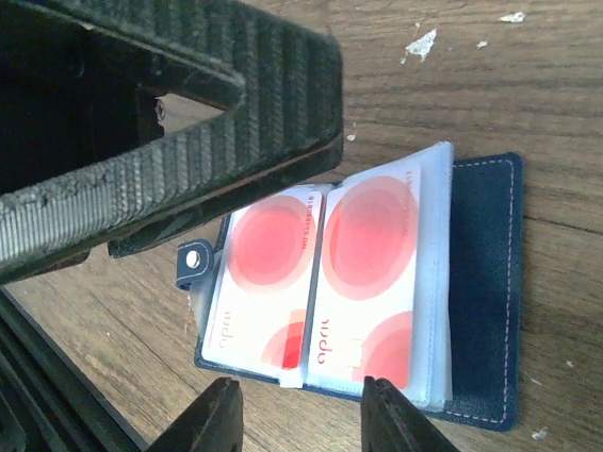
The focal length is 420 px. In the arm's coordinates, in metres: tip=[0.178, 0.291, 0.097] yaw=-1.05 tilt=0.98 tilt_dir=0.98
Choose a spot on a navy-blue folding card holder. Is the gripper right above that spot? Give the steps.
Navy-blue folding card holder: pixel (487, 188)
Going straight down, the gripper lands at: (421, 415)
Gap right in the image ≈ 0.040 m
Gap up in the image ≈ 0.083 m
Image right, in the arm's axes = (cos(yaw), sin(yaw)) = (cos(-1.05), sin(-1.05)) = (0.498, -0.867)
Image up, in the arm's axes = (-sin(yaw), cos(yaw)) = (0.867, 0.498)
Move = gap right × image right + gap up × image up = 0.040 × (0.498, -0.867) + 0.083 × (0.867, 0.498) = (0.092, 0.007) m
New position = tip + move = (0.178, 0.291) + (0.092, 0.007) = (0.270, 0.298) m
Distance to move = √(0.092² + 0.007²) = 0.092 m
Lined up (within 0.02 m)? 0.092 ≥ 0.02, so no
